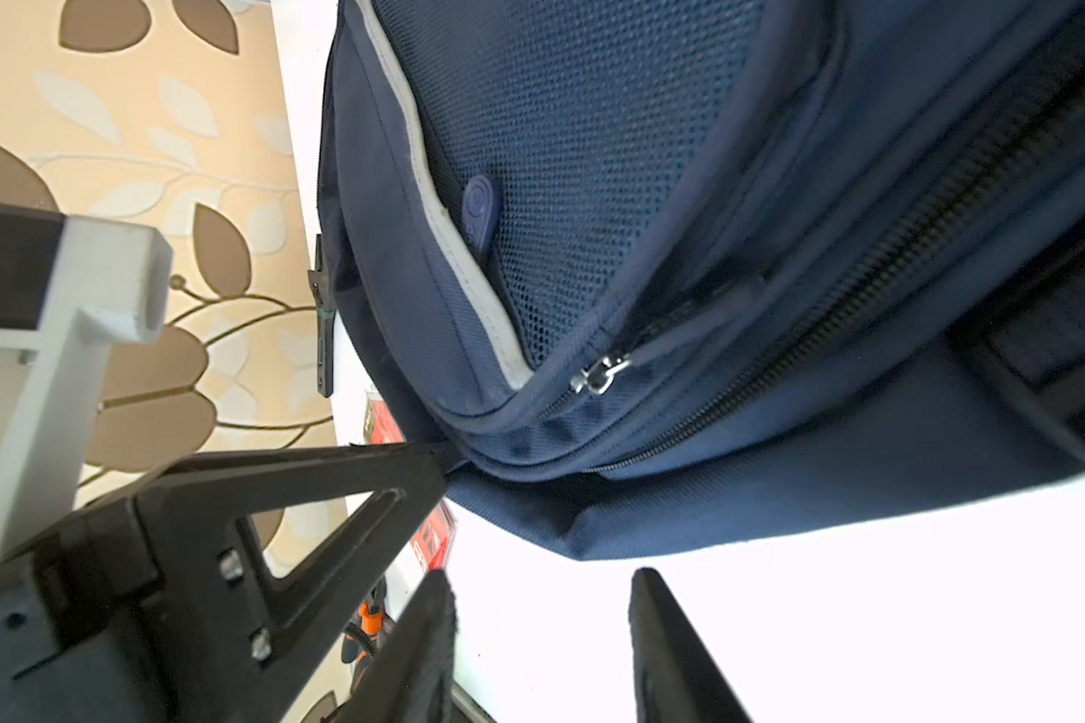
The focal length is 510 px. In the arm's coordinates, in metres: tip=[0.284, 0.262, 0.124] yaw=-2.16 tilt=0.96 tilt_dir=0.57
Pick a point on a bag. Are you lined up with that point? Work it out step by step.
Bag: at (741, 282)
Going straight down, the gripper lands at: (726, 492)
Offset right in the picture ≈ 0.014 m
Offset up in the picture ≈ 0.054 m
Picture right, in the arm's axes = (cos(yaw), sin(yaw)) = (cos(-2.16), sin(-2.16)) = (-0.556, -0.831)
Picture up, in the arm's axes = (-sin(yaw), cos(yaw)) = (0.831, -0.556)
Move = offset right * picture right + offset up * picture up = 0.014 * (-0.556, -0.831) + 0.054 * (0.831, -0.556) = (0.037, -0.042) m
New position = tip + move = (0.284, 0.262) + (0.037, -0.042) = (0.321, 0.220) m
Distance to move = sqrt(0.037^2 + (-0.042)^2) = 0.056 m
Lined up (within 0.02 m)? 0.056 >= 0.02, so no
